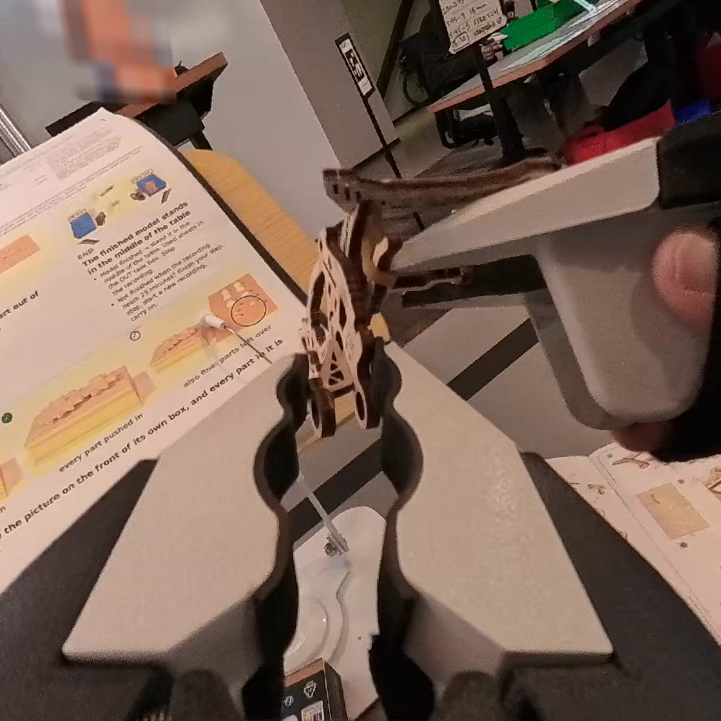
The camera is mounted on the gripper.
Can you measure the wooden model located at 341,323 to the spot at pixel 29,156? Say it as you would aloud.
Four hundred eighty-two millimetres.
What's the z-distance of the wooden model located at 341,323 from the camera? Say it as you would aloud.
One hundred thirty-nine millimetres.
Estimate how far from the lens the spot at pixel 602,3 is. Say it as you would aloud.
Two thousand four hundred fifty-five millimetres.
What's the camera depth reading for the spot at pixel 301,627? Say it as you would aloud.
Three hundred sixty-two millimetres.
Estimate the distance from the camera to the spot at pixel 17,649. Say it as you would aloud.
Fifty-eight millimetres.
What distance is the spot at pixel 609,62 from the camera at? Say it as you would aloud.
Two thousand nine hundred fifty-seven millimetres.
